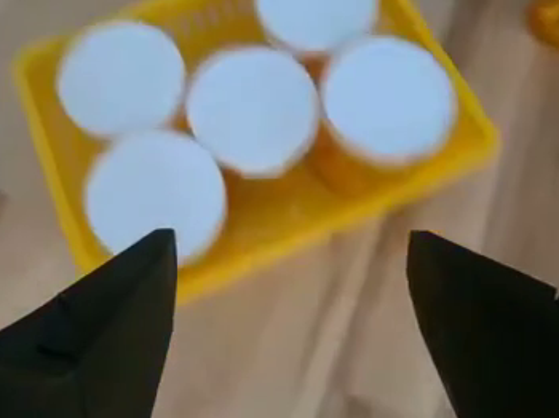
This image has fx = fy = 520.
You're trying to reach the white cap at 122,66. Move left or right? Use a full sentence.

To line up with the white cap at 122,66, the gripper must shift left.

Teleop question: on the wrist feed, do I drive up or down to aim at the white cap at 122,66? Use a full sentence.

In my own camera frame, to point at the white cap at 122,66 I have to go up.

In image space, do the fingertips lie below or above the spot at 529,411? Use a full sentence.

The fingertips appear above the spot at 529,411 in the photo.

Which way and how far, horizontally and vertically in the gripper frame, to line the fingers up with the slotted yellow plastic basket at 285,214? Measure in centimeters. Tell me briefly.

You'd move 0.1 cm right and 2.6 cm down.

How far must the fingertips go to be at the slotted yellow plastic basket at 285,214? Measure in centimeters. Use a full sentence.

Measured at the fingertips, my distance to the slotted yellow plastic basket is 7.4 cm.

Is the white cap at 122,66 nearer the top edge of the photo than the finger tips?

Yes.

